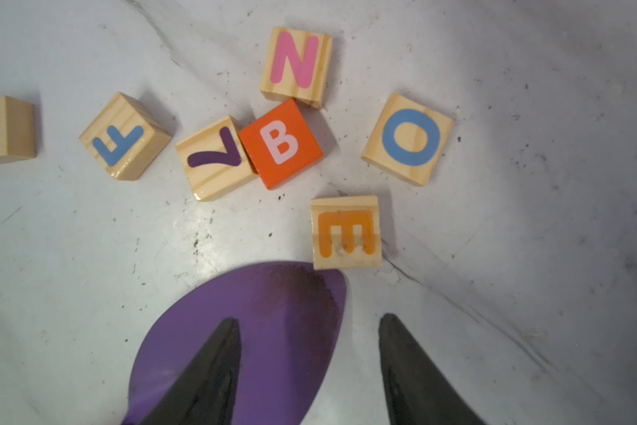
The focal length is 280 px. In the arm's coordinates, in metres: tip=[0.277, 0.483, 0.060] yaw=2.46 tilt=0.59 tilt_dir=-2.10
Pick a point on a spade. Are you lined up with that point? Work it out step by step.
Spade: pixel (279, 296)
Where the gripper would land: (313, 306)
Gap right in the picture ≈ -0.016 m
Gap up in the picture ≈ 0.004 m
Picture right, in the arm's axes = (cos(yaw), sin(yaw)) = (cos(2.46), sin(2.46)) = (-0.777, 0.630)
Picture up, in the arm's axes = (-sin(yaw), cos(yaw)) = (-0.630, -0.777)
Move = gap right * picture right + gap up * picture up = -0.016 * (-0.777, 0.630) + 0.004 * (-0.630, -0.777) = (0.010, -0.013) m
Target = tip + move = (0.277, 0.483) + (0.010, -0.013) = (0.287, 0.470) m
Distance to move = sqrt(0.010^2 + (-0.013)^2) = 0.016 m
Lined up (within 0.02 m)? 0.016 < 0.02, so yes
